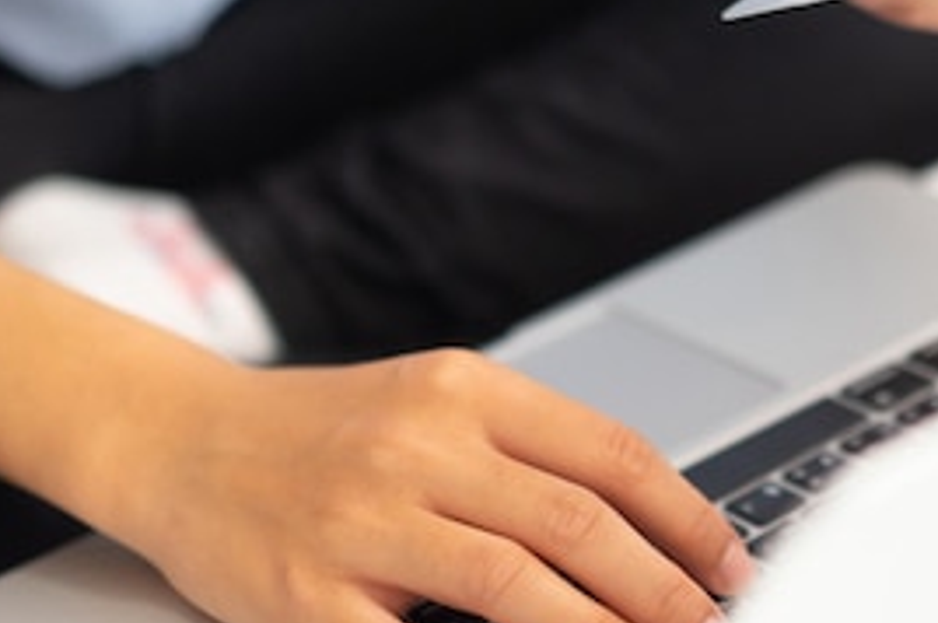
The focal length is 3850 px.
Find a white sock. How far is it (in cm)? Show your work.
Position in the image: (134, 260)
Opposite edges: (5, 197), (274, 330)
Span in the image = √((274 - 5)² + (330 - 197)²) = 300 px
Actual span ≈ 8.4 cm
Distance from the camera = focal length · actual span / span in the image = 3850 · 8.4 / 300 = 107.8 cm
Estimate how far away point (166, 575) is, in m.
0.855
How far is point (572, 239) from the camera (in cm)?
109.8
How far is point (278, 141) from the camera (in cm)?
116.3
